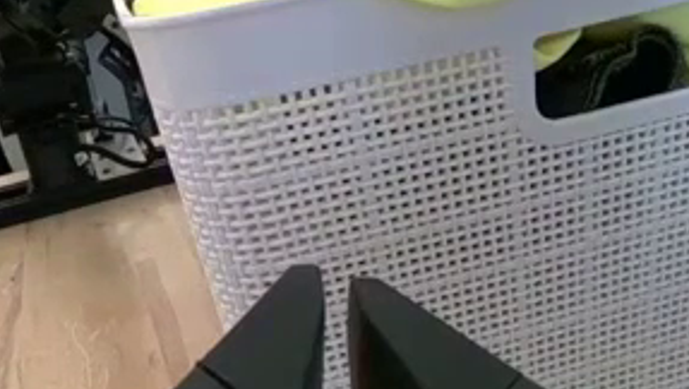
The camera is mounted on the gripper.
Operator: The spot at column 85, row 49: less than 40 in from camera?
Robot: yep
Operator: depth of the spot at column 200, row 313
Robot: The spot at column 200, row 313 sits about 489 mm away.
